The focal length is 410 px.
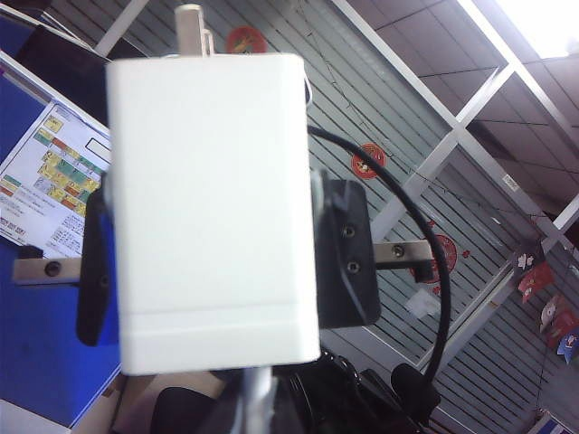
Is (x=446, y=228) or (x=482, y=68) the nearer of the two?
(x=446, y=228)

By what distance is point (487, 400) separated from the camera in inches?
97.94

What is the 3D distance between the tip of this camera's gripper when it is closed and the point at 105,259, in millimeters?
94

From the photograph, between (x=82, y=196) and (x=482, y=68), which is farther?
(x=482, y=68)

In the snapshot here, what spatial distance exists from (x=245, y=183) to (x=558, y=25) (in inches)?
94.98

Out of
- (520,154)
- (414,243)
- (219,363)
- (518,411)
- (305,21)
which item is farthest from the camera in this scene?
(520,154)

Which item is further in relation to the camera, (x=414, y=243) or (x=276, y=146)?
(x=414, y=243)

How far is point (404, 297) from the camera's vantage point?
2186 millimetres

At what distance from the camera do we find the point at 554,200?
356.6cm

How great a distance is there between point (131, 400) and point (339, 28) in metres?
1.763

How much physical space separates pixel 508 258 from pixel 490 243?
149mm

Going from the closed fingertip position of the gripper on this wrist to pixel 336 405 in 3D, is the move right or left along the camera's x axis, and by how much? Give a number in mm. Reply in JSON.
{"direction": "right", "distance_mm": 38}

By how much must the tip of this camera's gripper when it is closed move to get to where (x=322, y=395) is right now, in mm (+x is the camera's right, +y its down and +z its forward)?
(28, 91, 204)

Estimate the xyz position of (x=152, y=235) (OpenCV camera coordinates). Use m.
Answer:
(-0.030, 0.004, 0.086)

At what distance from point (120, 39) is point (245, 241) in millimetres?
1626

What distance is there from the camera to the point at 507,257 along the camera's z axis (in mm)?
2237

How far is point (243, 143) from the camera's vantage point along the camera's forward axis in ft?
0.286

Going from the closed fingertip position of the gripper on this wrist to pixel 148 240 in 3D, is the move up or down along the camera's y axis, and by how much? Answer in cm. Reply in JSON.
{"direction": "up", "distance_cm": 3.3}

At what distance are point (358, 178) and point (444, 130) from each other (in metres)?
0.477

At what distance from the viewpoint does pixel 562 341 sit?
2501 millimetres

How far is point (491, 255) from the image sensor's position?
221.8cm

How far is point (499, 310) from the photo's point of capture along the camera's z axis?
91.61 inches

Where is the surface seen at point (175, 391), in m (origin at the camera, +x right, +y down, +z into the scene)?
(-0.453, 0.642, 1.530)

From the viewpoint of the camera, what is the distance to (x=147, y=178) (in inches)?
3.37

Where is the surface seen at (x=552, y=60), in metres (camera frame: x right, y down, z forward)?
(1.383, -0.858, 2.234)

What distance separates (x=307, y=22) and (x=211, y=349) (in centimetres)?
188.3

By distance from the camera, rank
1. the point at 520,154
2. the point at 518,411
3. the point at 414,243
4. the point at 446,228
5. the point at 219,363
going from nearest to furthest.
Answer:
the point at 219,363, the point at 414,243, the point at 446,228, the point at 518,411, the point at 520,154
